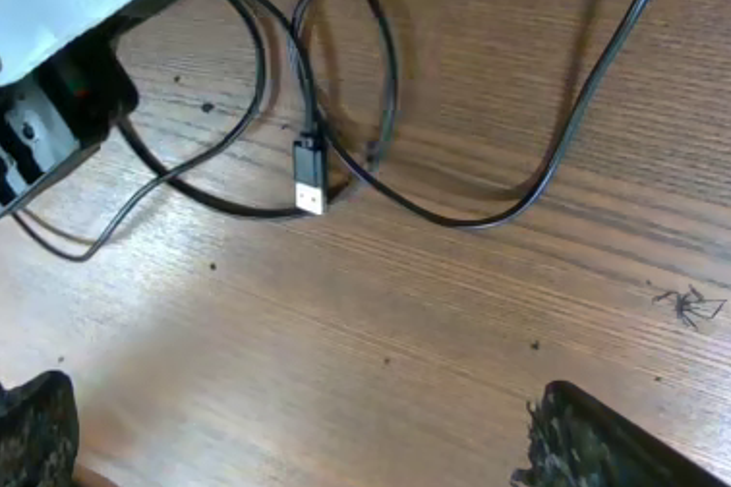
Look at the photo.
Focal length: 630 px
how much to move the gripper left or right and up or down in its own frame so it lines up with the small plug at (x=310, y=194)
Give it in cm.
0.2 cm left, 4.3 cm down.
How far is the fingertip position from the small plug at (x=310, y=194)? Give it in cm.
16.9 cm.
